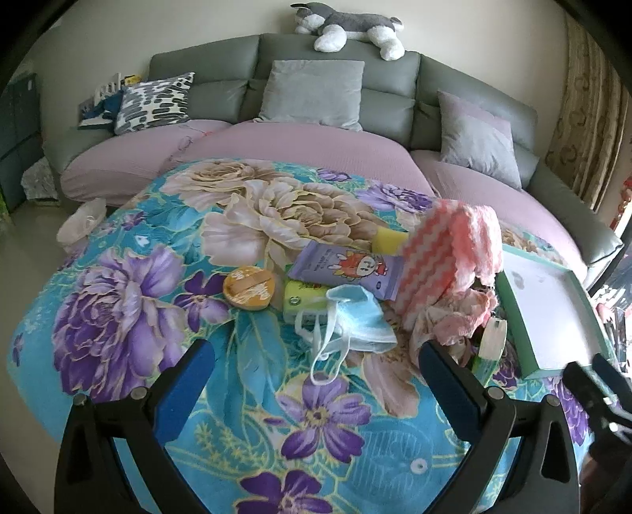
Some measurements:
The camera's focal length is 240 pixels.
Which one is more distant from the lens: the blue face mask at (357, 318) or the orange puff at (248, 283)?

orange puff

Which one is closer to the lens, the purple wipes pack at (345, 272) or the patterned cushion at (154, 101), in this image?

purple wipes pack

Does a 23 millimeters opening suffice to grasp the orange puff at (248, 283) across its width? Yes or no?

no

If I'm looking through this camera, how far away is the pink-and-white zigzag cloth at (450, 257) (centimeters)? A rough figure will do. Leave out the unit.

20

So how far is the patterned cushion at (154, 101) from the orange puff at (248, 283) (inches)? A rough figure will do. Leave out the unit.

45

